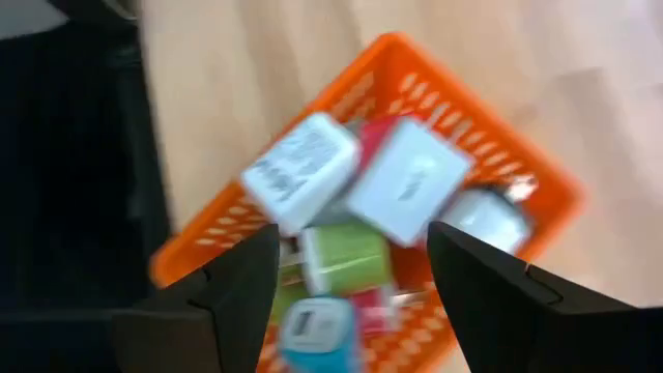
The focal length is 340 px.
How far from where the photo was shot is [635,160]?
0.195m

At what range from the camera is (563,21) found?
209 millimetres

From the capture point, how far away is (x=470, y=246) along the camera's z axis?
0.085m

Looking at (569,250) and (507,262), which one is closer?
(507,262)

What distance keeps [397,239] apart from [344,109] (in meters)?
0.070

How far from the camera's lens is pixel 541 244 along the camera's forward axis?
14.2cm

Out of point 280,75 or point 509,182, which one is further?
point 280,75

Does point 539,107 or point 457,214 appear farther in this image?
point 539,107

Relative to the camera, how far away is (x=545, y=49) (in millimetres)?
208

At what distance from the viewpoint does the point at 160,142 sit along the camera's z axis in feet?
0.736

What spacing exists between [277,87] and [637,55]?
0.222 m

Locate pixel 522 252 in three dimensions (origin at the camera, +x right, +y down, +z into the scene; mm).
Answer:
(82, 29, 143)

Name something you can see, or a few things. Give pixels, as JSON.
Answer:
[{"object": "orange mesh basket", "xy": [487, 135]}]

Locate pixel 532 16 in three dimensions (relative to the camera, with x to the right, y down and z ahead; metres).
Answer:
(0.129, -0.106, 0.211)

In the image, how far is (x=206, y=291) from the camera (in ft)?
0.211

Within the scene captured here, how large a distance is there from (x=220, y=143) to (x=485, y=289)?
0.185 meters

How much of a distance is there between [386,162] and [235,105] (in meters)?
0.120

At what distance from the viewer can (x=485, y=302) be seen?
0.075 m
